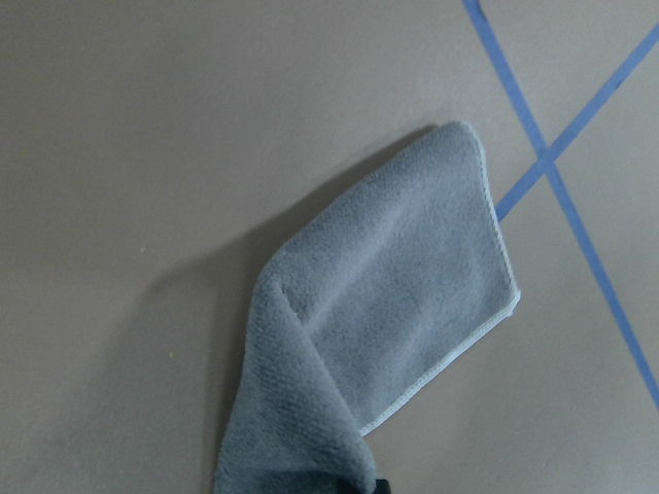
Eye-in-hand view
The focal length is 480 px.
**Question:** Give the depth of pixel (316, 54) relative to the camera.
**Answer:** 0.220 metres

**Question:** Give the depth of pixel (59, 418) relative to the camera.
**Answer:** 0.190 metres

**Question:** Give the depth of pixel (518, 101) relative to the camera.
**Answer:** 0.279 metres

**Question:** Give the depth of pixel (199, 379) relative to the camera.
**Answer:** 0.212 metres

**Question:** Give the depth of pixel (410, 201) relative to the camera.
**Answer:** 0.239 metres

